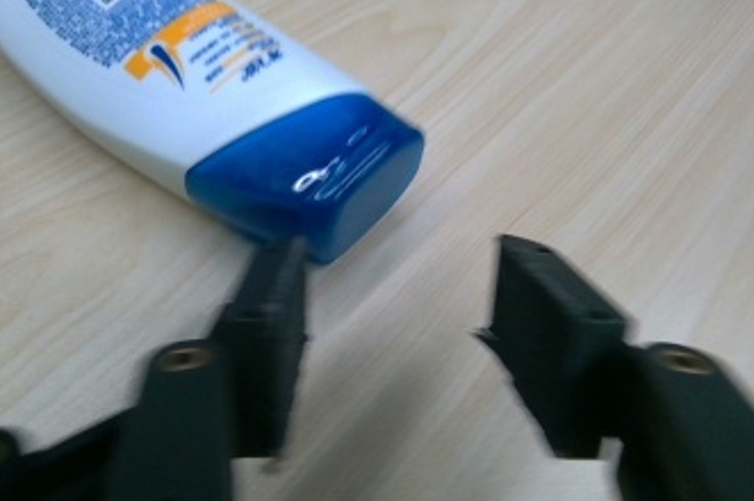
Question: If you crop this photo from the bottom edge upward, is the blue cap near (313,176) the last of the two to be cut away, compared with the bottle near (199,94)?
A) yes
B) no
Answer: B

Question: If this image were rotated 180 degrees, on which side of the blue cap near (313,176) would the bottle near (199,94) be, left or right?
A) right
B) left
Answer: A

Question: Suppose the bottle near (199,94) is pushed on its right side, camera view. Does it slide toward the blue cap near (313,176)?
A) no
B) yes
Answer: A

